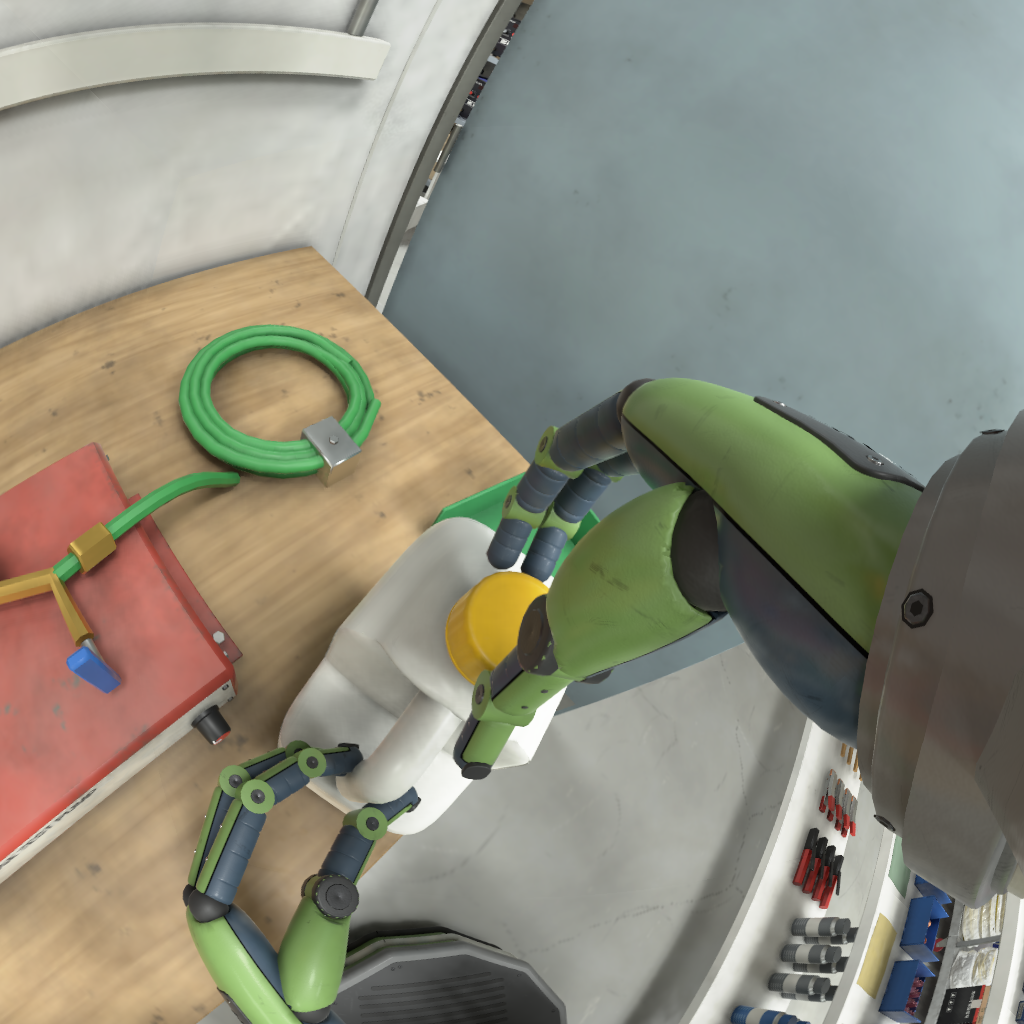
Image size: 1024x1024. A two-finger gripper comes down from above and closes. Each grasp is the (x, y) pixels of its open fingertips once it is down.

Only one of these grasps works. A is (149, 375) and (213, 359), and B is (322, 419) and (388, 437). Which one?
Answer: B

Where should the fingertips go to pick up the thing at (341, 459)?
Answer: [[336, 410], [384, 417]]

